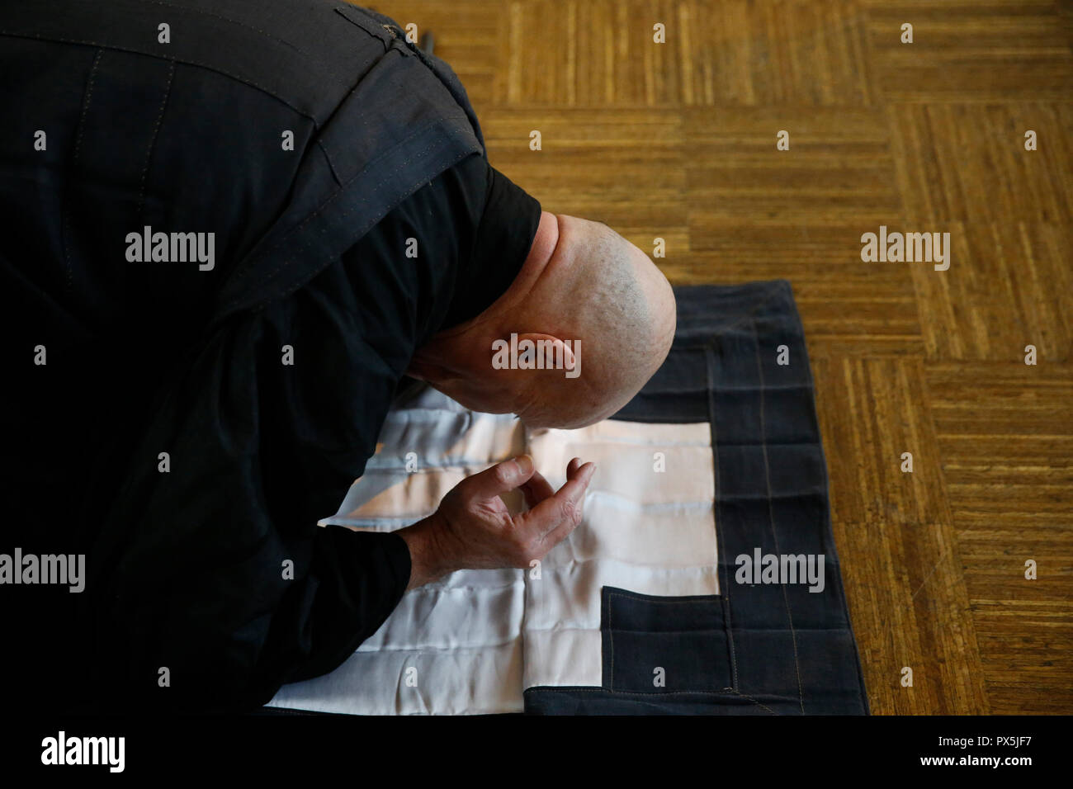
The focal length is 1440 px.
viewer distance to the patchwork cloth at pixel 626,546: 4.6 feet
